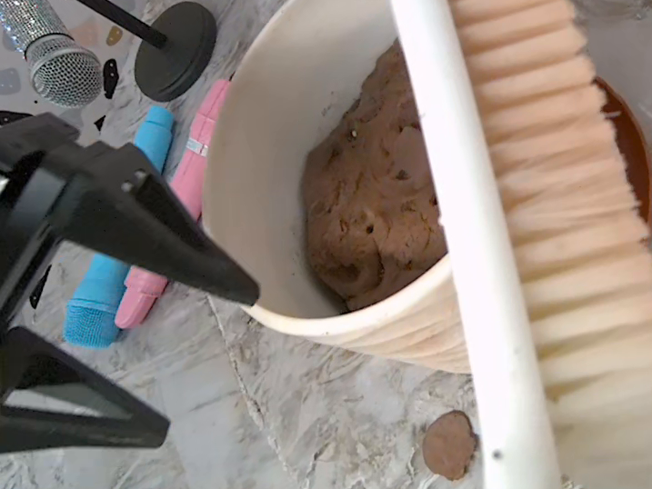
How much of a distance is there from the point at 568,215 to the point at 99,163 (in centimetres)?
19.2

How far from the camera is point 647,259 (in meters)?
0.087

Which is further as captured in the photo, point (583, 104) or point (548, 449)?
point (583, 104)

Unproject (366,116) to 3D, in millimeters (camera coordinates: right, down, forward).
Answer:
(29, -75, 395)

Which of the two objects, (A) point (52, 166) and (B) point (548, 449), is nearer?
(B) point (548, 449)

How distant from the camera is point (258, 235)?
37.3cm

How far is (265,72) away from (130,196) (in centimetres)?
15.2

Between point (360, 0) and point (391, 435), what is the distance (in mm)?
271

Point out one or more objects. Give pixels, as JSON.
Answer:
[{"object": "white brush", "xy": [509, 231]}]

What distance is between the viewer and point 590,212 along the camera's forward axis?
0.092 metres

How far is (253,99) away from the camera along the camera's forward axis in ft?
1.247

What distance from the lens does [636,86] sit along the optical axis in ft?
1.262

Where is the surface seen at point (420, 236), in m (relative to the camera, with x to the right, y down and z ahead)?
(0.052, -0.004, 0.332)

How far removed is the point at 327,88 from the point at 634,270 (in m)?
0.328

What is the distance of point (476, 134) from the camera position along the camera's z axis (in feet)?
0.302

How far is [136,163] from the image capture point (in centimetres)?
25.5

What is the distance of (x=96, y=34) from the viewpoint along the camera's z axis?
0.874m
